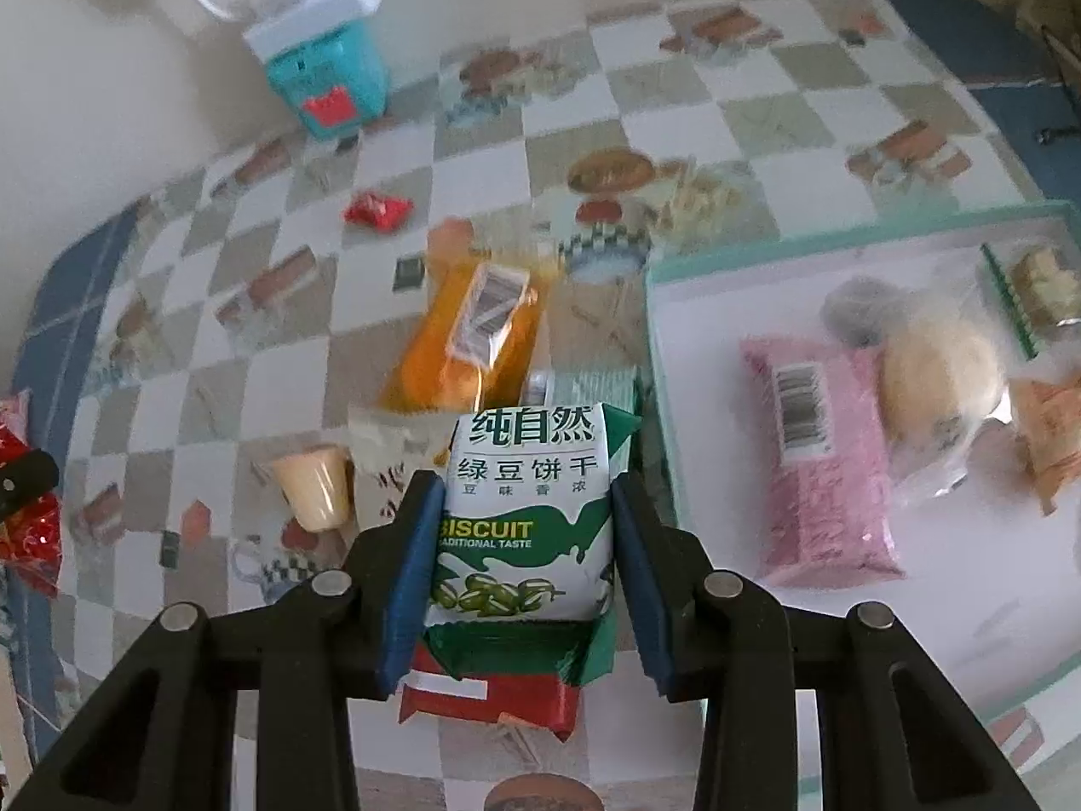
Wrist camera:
Range to the green-and-white biscuit packet at pixel (522, 548)?
A) 5.0 centimetres
B) 2.4 centimetres
C) 1.2 centimetres
D) 10.2 centimetres
D
How wide do my fingers need to spread to hold the green-and-white biscuit packet at pixel (522, 548)?
A) 3.5 centimetres
B) 6.2 centimetres
A
